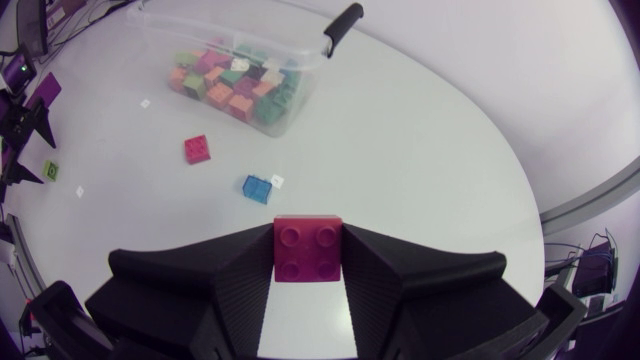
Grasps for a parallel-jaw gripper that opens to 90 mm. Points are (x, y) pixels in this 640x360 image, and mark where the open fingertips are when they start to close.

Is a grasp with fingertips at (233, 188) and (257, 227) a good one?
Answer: No

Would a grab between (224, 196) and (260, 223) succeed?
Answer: No

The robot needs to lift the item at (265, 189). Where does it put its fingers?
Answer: [[251, 207], [264, 178]]

